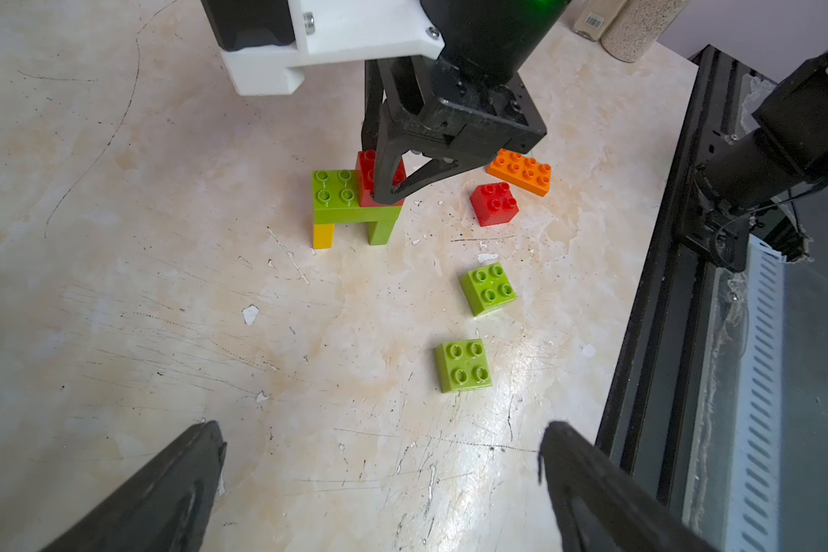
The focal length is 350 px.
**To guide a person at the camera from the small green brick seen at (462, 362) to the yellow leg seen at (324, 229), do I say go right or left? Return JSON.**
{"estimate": "left"}

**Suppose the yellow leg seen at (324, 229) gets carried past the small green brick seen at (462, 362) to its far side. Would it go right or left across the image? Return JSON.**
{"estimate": "right"}

